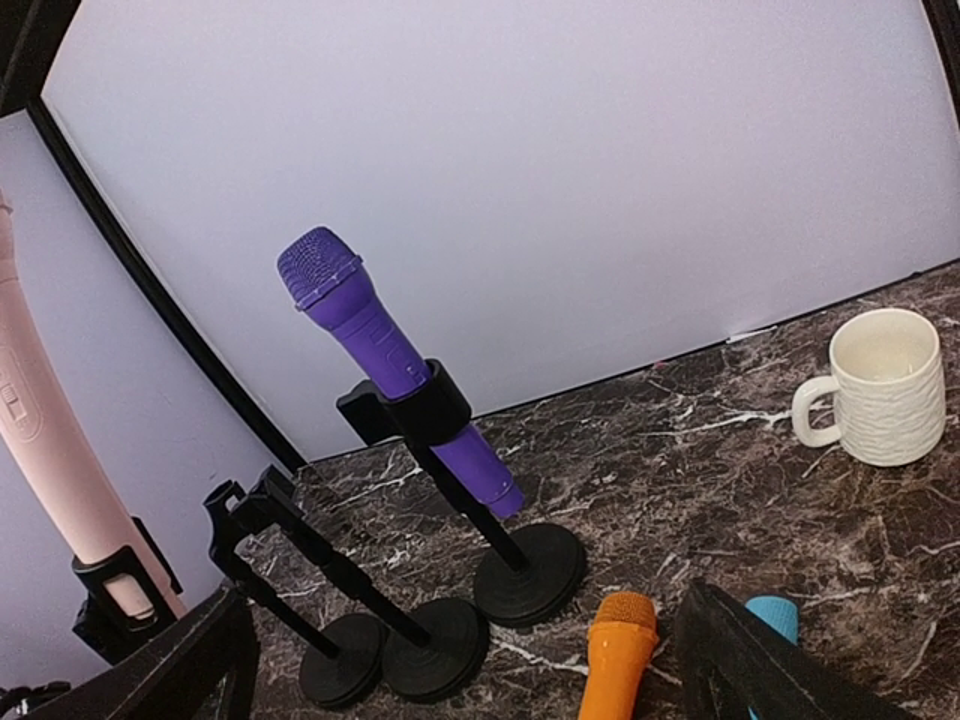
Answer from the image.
the purple microphone @ (383, 353) left or right of hand: left
lens-to-purple microphone @ (383, 353) distance: 30 cm
